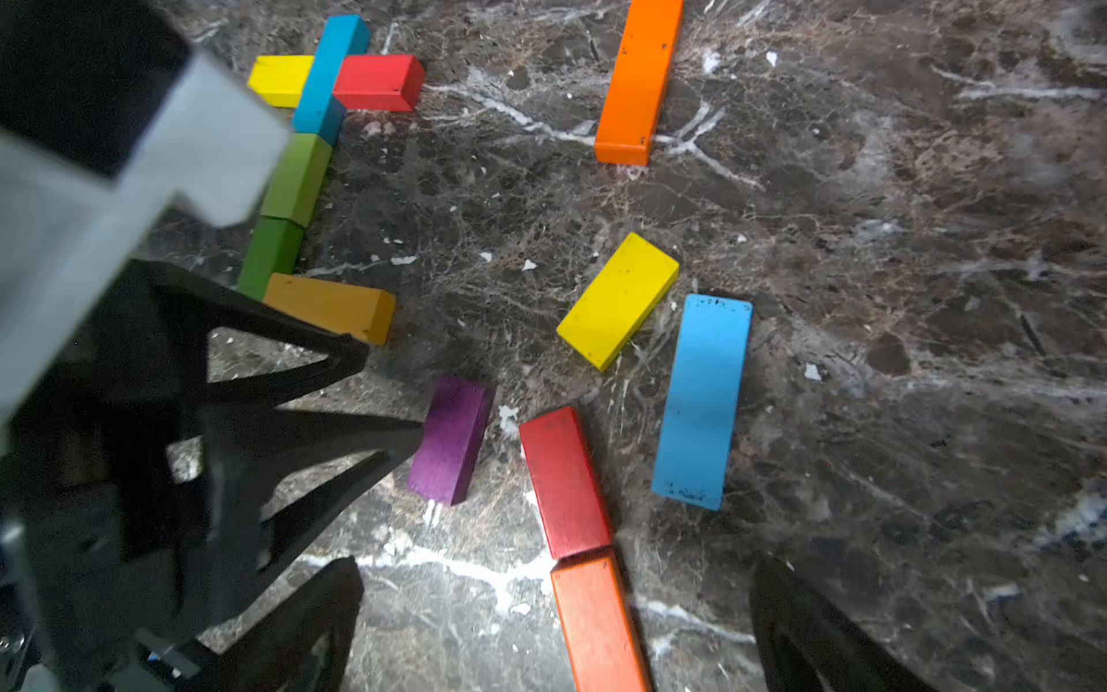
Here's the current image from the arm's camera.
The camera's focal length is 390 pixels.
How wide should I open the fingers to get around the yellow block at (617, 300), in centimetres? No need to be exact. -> 3 centimetres.
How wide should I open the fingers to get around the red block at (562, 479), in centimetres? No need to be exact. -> 3 centimetres.
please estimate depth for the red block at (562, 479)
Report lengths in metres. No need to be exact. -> 0.18 metres.
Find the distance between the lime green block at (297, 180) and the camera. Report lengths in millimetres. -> 267 millimetres.
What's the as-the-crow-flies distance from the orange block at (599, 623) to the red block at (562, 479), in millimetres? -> 58 millimetres.
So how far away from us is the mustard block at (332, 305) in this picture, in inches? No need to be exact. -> 9 inches.
